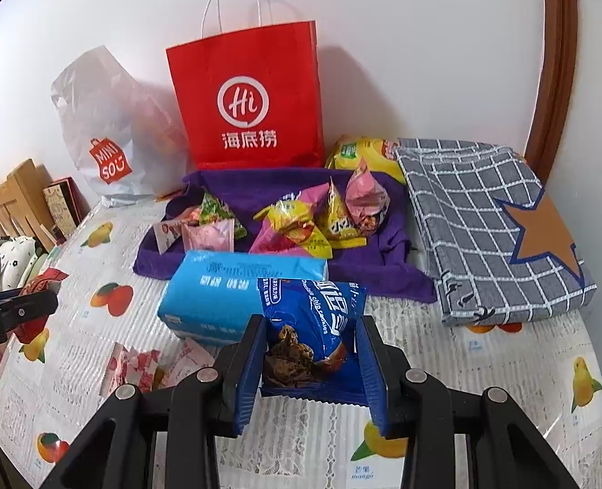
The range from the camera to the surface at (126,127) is thirty-seven centimetres.
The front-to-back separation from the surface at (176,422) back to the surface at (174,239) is twenty-eight centimetres.
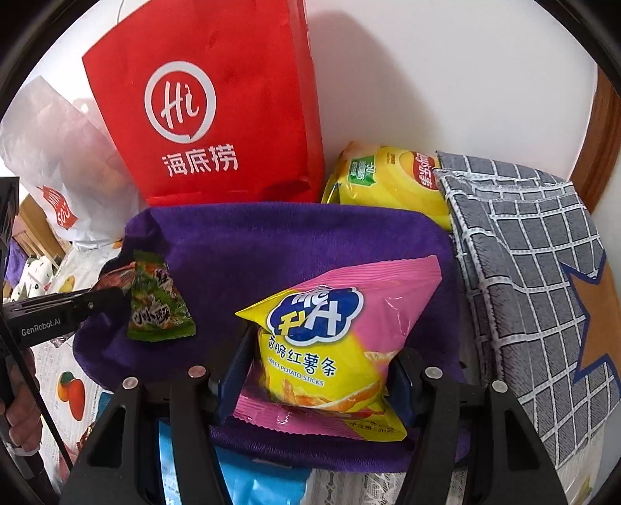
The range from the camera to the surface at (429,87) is twenty-one centimetres.
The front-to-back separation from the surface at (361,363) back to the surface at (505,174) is twelve centimetres.
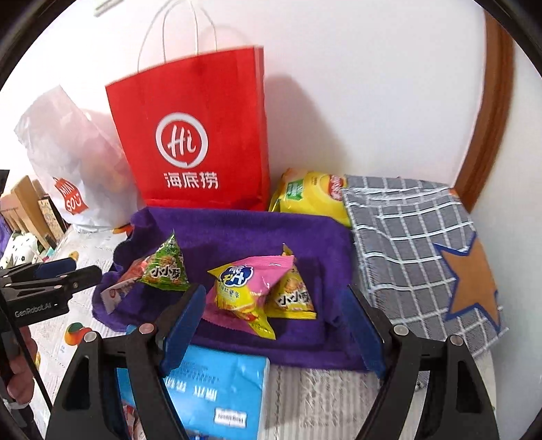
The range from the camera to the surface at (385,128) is thirty-three centimetres.
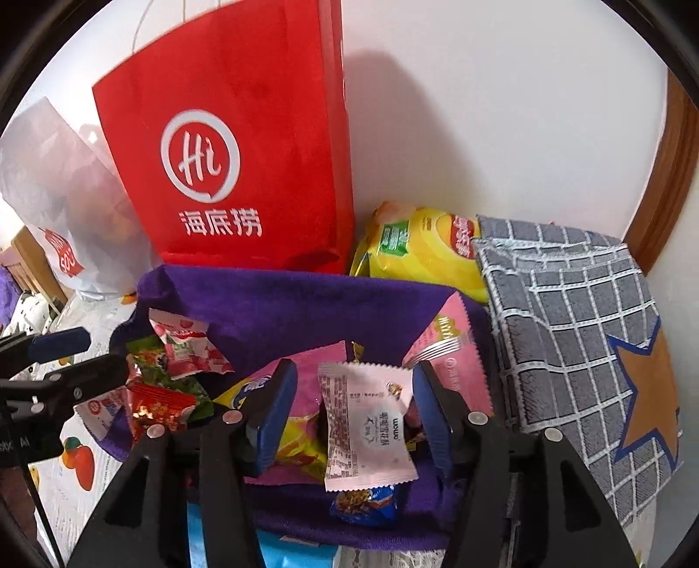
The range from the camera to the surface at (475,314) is twenty-one centimetres.
